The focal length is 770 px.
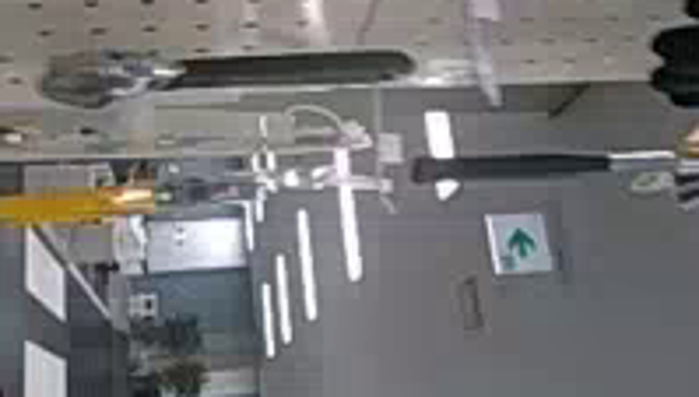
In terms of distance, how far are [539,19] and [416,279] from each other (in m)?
3.676

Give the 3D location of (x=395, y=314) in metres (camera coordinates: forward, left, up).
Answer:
(4.373, -0.247, -0.653)

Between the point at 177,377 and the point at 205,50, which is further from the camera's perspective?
the point at 177,377

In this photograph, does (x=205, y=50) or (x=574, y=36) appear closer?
(x=205, y=50)

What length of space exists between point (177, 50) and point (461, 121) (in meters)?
3.493

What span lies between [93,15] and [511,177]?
287 mm

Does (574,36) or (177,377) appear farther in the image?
(177,377)

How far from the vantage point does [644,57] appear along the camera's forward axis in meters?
0.562

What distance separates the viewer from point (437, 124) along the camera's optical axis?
4.113 meters

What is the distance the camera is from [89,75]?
275 mm

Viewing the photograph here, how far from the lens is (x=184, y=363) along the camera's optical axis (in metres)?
6.755

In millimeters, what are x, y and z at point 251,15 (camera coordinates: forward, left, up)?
(425, 56, 104)

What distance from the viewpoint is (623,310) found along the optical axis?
2.511 meters

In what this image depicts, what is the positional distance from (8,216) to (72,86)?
172mm

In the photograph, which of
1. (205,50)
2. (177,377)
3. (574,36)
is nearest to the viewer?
(205,50)

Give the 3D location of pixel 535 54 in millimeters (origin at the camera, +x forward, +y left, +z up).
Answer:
(527, -125, 99)

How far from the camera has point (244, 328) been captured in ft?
21.811

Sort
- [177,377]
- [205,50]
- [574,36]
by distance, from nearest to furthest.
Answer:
[205,50]
[574,36]
[177,377]

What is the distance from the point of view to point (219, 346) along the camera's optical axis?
6.754 metres

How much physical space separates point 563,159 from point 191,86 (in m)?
0.299

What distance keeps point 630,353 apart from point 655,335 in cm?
13.4

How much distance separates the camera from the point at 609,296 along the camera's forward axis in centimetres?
257.7

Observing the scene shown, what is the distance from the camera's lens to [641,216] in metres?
2.419
